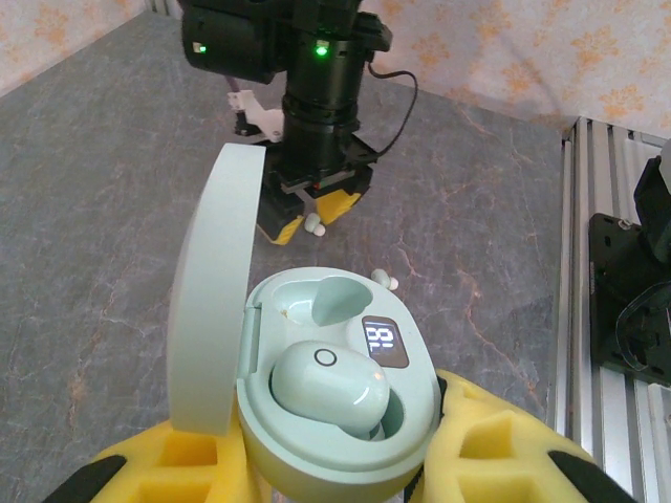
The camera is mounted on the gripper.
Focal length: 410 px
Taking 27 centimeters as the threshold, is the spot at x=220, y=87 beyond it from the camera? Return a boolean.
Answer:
true
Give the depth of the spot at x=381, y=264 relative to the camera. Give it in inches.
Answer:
16.5 inches
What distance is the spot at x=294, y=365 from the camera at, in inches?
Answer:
2.8 inches
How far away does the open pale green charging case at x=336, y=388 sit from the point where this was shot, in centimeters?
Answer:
7.0 centimeters
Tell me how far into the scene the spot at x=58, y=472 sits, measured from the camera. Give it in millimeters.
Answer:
285 millimeters
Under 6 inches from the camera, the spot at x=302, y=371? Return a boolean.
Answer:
true
